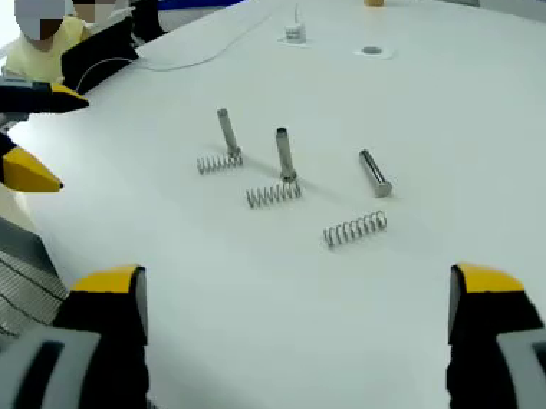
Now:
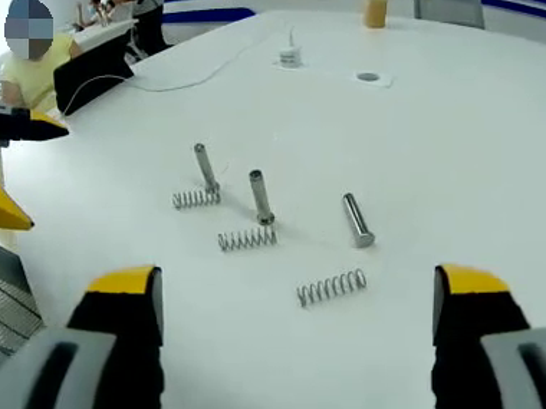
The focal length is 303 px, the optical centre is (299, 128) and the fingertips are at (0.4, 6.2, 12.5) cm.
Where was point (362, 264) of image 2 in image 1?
[383, 208]
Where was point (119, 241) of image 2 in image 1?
[143, 210]
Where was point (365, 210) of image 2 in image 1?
[381, 164]
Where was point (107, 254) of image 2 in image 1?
[130, 223]
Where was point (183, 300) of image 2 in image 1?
[212, 255]
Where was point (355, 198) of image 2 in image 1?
[371, 154]
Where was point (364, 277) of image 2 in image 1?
[385, 219]
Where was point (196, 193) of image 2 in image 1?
[218, 157]
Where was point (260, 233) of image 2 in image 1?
[285, 188]
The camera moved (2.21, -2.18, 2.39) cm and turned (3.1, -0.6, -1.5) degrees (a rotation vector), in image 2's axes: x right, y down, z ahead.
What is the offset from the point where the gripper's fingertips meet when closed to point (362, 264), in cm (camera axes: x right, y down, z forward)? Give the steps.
Same point in image 1: (383, 208)
Lens distortion: too large to triangulate
Depth by eye ≈ 22.7 cm
Right of the camera ≈ 5.2 cm
Down from the camera ≈ 11.2 cm
Offset = (right, down, depth) − fingertips = (5.2, 11.2, 22.7) − (0.4, 6.2, 12.5) = (4.8, 5.0, 10.2) cm
If I closed now, would that point be between the fingertips? no
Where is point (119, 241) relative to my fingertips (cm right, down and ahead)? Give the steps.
Same point in image 1: (143, 210)
Lens distortion: too large to triangulate
Depth by eye ≈ 25.7 cm
Right of the camera ≈ -18.6 cm
Down from the camera ≈ 11.8 cm
Offset = (right, down, depth) − fingertips = (-18.6, 11.8, 25.7) − (0.4, 6.2, 12.5) = (-19.0, 5.6, 13.2) cm
If I closed now, would that point be between the fingertips? no
